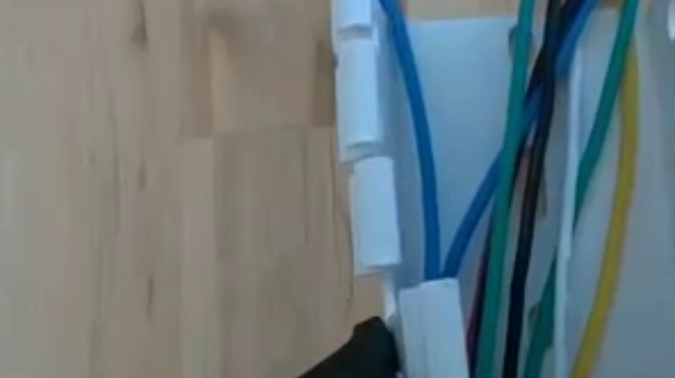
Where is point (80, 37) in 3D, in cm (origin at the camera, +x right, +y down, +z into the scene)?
(-3.9, -2.3, 12.8)

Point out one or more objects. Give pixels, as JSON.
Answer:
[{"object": "cables", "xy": [539, 167]}]

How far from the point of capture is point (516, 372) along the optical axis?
0.349 ft

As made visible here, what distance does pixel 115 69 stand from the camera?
0.126 m

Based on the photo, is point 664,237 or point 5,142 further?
point 5,142

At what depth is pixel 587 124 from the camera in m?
0.110

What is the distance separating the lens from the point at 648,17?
0.110m

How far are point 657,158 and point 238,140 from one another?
0.064 meters

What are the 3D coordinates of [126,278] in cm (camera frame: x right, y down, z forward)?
(-3.1, 1.4, 12.0)

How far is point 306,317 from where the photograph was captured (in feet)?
0.364

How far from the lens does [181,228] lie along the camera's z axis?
0.119 metres

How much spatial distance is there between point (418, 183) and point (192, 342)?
4.1cm

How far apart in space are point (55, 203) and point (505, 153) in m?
0.070

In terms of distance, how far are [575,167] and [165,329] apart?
0.067 metres

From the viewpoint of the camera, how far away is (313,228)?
0.114 m

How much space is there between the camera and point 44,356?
12.1 centimetres
